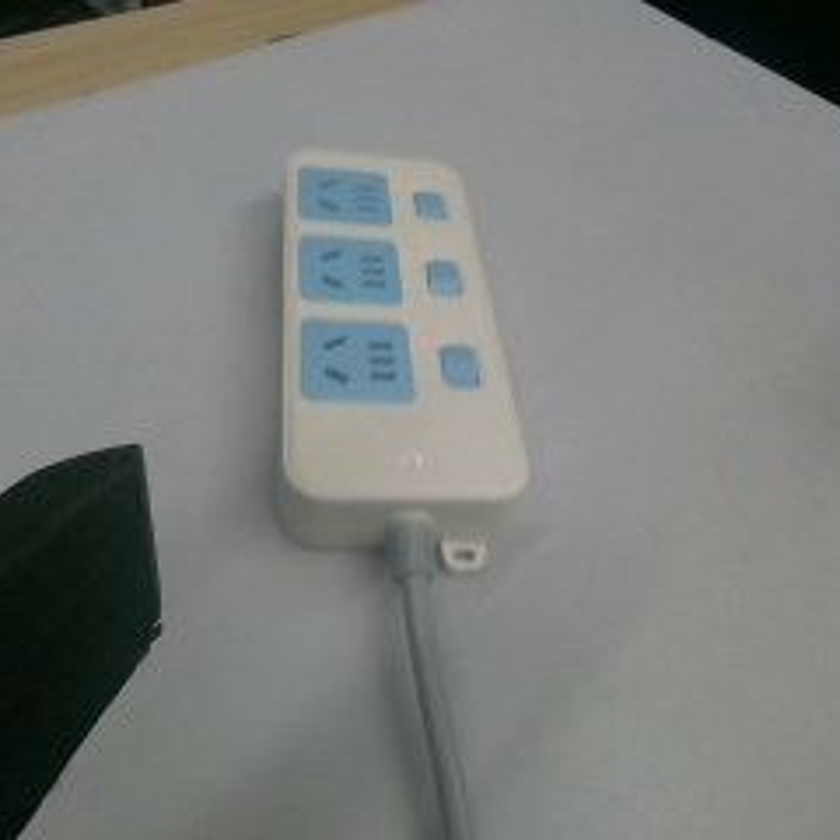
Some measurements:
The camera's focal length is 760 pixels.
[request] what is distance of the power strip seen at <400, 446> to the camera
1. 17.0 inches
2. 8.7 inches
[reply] 2
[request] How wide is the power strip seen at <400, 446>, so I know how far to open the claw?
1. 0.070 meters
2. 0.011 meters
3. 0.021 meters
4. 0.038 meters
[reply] 1
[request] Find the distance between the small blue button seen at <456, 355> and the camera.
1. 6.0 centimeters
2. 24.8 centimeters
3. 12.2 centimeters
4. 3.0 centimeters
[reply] 2
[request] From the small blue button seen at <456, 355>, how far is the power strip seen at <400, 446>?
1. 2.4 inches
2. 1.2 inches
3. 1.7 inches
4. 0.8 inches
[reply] 3
